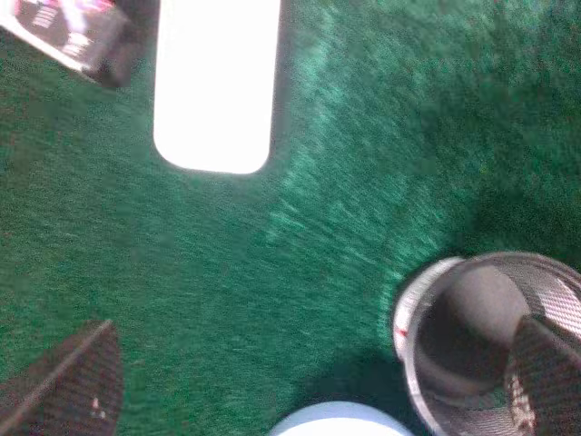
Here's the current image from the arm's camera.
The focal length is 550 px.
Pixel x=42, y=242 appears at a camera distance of 34.3 centimeters.
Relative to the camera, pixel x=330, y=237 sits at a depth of 33.0 centimeters.
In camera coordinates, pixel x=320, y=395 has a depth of 32.8 centimeters.
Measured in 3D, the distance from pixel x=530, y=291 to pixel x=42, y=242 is 28.6 centimeters.
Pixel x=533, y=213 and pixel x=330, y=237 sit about 11.8 centimeters from each other.
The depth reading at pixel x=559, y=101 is 32.3 centimeters.
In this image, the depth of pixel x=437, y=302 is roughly 32.2 centimeters.
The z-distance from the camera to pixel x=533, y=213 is 32.4 centimeters.
